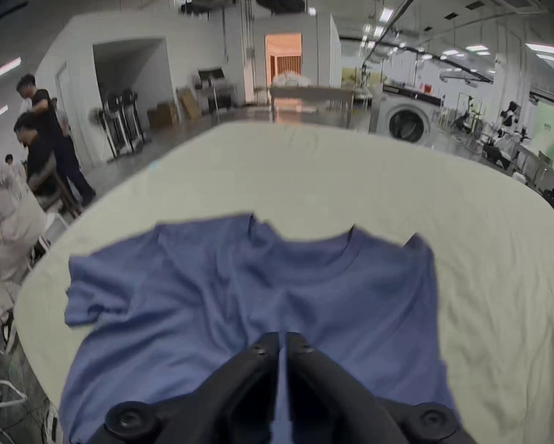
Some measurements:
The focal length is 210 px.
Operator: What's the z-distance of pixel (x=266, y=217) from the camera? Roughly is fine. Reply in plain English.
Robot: The camera is separated from pixel (x=266, y=217) by 356 millimeters.
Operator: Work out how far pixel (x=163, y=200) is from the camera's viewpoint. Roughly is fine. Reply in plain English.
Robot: The distance between the lens and pixel (x=163, y=200) is 415 millimeters.
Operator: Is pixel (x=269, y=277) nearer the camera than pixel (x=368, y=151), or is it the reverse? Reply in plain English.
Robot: From the camera's viewpoint, the closer of pixel (x=269, y=277) and pixel (x=368, y=151) is pixel (x=269, y=277).
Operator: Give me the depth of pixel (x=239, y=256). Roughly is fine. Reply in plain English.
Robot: The estimated depth of pixel (x=239, y=256) from the camera is 276 millimeters.
